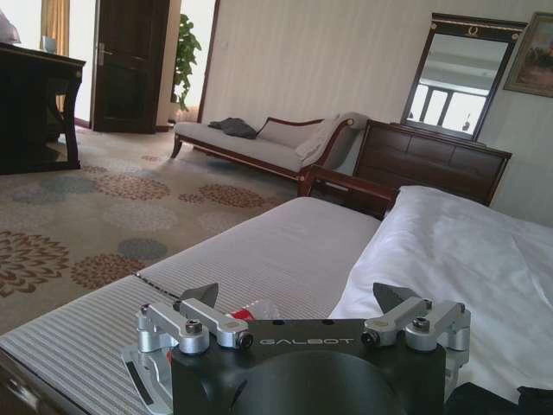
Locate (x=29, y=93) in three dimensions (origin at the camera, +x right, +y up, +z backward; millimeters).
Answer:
(-1803, 860, -2447)

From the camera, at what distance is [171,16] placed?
4.367 m

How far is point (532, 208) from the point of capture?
9.969ft

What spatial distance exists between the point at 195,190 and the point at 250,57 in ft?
6.321

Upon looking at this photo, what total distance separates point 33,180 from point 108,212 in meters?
0.662

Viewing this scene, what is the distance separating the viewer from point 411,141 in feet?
9.590

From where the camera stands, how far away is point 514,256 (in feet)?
2.795

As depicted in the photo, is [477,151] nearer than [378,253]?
No

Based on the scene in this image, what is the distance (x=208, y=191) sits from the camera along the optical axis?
2835 millimetres

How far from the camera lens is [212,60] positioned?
402.7 cm

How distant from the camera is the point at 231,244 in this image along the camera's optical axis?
99.3 cm

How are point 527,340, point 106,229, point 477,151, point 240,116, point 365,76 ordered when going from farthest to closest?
1. point 240,116
2. point 365,76
3. point 477,151
4. point 106,229
5. point 527,340

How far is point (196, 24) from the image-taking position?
5.036 m

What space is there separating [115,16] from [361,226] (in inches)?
150.50

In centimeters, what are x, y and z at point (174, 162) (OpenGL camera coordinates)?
(-107.3, 51.7, -350.1)

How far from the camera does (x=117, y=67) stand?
3.927m

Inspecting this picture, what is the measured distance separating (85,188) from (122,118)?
230.0cm

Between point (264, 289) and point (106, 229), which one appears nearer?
point (264, 289)

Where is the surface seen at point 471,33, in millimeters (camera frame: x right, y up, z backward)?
(1669, 1552, -2928)

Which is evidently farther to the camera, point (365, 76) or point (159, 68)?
point (159, 68)

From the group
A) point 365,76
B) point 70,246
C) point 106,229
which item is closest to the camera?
point 70,246

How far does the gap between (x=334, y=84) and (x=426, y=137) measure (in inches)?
45.81

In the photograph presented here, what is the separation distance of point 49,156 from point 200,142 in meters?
1.347
